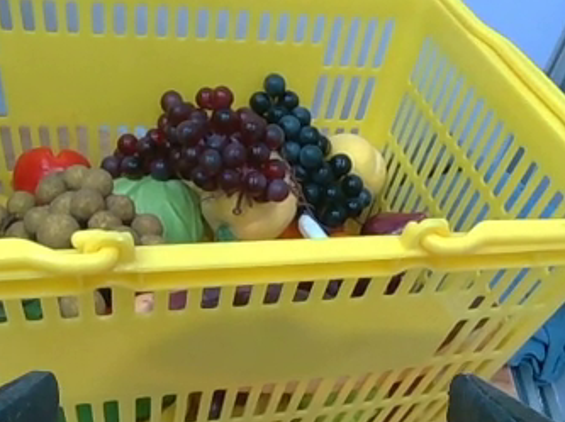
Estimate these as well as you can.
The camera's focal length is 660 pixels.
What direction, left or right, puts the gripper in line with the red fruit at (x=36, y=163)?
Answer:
left
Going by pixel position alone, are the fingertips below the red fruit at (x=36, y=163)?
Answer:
yes
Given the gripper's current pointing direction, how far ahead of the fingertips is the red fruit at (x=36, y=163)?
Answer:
33.1 cm
